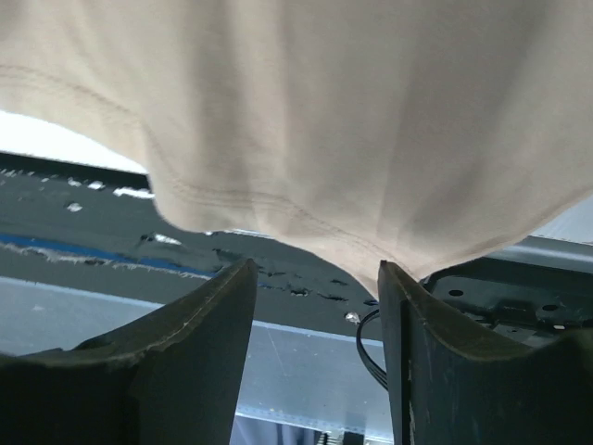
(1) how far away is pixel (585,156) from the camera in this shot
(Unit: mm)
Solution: 103 mm
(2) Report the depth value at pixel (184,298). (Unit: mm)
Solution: 104 mm
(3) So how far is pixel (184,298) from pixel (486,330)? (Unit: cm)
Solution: 7.2 cm
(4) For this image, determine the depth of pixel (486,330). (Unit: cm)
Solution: 7.8 cm
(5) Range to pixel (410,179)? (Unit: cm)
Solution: 12.8 cm
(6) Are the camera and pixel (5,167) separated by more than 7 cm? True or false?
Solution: True
